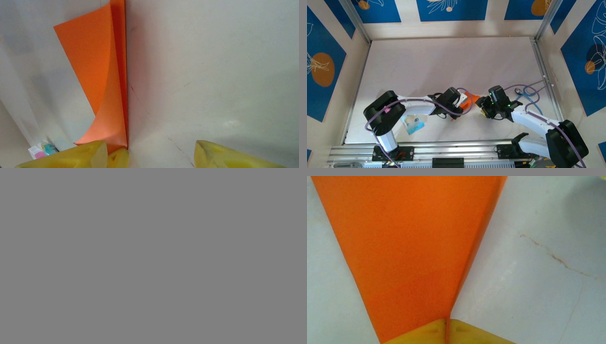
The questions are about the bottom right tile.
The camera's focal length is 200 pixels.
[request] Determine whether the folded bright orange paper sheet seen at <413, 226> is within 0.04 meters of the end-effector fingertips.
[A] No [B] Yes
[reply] A
